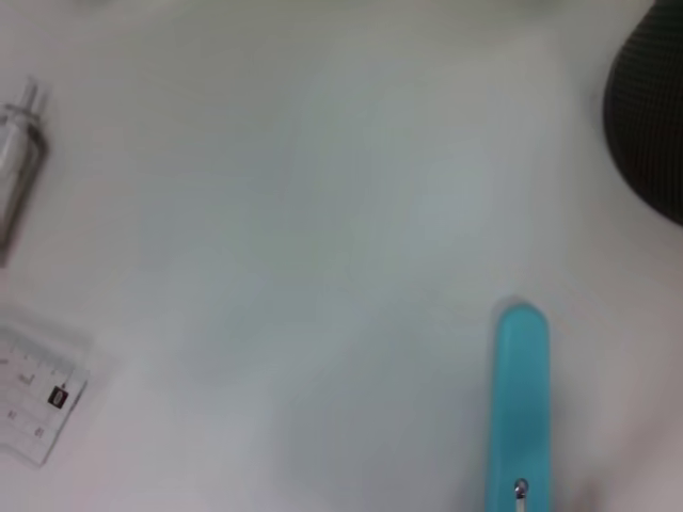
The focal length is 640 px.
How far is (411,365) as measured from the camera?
0.626 ft

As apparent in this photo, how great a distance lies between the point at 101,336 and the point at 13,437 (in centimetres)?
3.9

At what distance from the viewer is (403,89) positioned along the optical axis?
0.205 metres

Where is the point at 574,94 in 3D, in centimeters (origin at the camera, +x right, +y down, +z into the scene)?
(7.0, -5.1, 20.2)

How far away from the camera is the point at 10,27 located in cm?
21.7

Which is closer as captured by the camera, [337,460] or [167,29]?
[337,460]

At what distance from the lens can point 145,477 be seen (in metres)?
0.190

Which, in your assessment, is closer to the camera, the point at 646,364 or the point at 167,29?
the point at 646,364

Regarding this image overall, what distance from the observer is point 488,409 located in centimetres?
18.8

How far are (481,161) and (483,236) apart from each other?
0.024 m

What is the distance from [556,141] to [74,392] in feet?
0.540

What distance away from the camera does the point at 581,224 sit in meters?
0.195

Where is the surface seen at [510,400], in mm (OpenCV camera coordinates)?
(46, 40, 184)

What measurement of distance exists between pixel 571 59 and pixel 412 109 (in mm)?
52

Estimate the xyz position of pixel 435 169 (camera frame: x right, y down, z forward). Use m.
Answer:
(0.027, -0.028, 0.200)

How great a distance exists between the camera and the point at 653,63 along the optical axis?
0.539 ft

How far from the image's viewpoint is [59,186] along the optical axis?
0.207 m

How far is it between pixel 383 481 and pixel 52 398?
0.102 meters

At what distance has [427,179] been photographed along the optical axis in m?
0.200

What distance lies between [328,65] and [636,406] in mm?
138
